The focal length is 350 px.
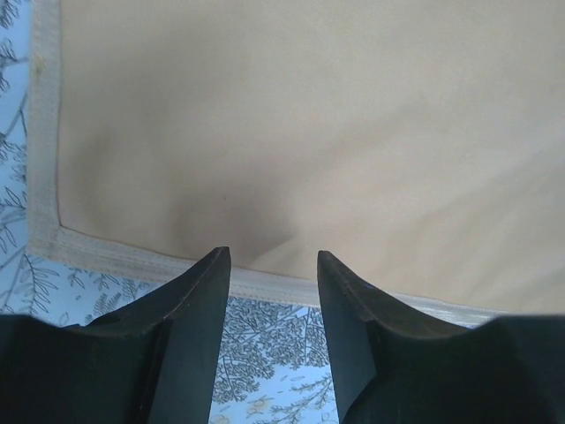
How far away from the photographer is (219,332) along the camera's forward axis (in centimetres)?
12.7

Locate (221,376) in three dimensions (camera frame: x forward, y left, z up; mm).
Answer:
(213, 34, -100)

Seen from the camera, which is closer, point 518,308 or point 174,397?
point 174,397

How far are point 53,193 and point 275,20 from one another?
0.360 feet

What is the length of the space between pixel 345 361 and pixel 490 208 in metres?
0.146

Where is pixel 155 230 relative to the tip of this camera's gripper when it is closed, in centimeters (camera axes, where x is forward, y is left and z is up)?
(0.6, 5.3, 1.1)

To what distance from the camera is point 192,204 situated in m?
0.153

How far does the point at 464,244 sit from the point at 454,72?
98 mm

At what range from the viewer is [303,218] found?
6.59 inches

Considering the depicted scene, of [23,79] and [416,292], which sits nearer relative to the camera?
[23,79]

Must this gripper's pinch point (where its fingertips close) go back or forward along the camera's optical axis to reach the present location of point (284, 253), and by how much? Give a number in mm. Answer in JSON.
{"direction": "forward", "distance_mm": 26}

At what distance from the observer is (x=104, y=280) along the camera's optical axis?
0.535ft

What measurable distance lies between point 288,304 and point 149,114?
121 millimetres

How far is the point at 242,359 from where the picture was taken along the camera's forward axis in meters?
0.209

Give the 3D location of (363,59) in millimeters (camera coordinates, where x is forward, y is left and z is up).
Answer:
(136, -35, 62)

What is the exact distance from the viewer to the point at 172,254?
0.163 m

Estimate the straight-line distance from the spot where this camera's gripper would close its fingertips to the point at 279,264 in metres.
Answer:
0.030

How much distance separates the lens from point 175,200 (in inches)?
5.92

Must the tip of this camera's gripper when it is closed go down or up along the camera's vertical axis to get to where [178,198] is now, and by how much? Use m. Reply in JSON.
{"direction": "up", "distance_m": 0.025}

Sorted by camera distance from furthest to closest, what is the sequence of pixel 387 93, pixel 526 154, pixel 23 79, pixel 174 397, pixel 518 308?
1. pixel 518 308
2. pixel 526 154
3. pixel 387 93
4. pixel 23 79
5. pixel 174 397

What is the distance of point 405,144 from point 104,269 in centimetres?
15.1

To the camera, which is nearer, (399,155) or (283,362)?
(399,155)

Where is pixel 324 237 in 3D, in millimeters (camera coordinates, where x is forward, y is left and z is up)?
(175, -25, -11)

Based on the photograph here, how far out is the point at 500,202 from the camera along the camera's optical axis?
18.7 centimetres

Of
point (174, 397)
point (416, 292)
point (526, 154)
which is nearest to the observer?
point (174, 397)

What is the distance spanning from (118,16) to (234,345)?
170mm

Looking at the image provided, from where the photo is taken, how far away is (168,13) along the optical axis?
117mm
